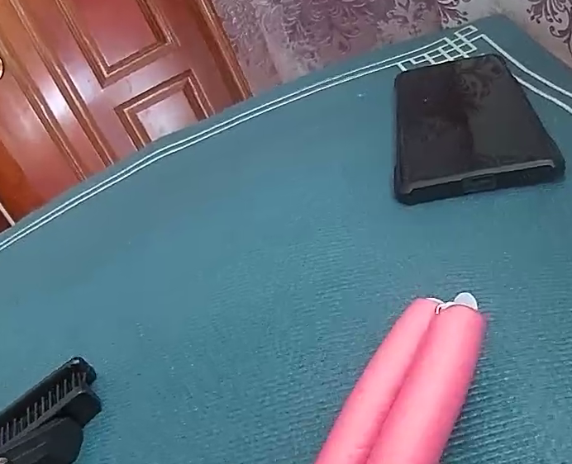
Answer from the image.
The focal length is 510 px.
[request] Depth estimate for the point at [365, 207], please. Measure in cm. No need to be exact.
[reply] Roughly 23 centimeters
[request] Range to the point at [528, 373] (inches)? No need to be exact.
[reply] Roughly 5 inches
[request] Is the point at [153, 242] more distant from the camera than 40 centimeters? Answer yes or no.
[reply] No
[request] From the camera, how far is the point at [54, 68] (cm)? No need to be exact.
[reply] Roughly 100 centimeters
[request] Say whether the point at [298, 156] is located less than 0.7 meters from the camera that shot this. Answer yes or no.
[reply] Yes
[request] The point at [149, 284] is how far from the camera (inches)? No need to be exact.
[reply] Roughly 10 inches
